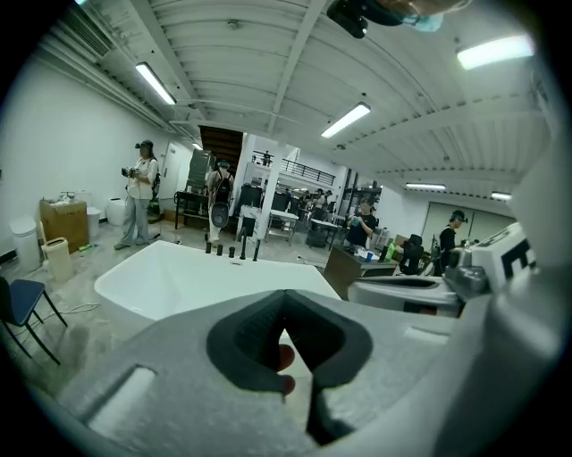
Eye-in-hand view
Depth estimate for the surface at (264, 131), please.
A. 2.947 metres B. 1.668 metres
A
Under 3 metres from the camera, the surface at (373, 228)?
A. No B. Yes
B
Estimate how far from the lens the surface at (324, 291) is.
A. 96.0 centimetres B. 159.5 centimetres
A
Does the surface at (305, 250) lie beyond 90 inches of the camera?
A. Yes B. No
A
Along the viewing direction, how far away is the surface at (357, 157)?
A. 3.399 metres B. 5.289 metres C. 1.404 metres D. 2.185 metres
A
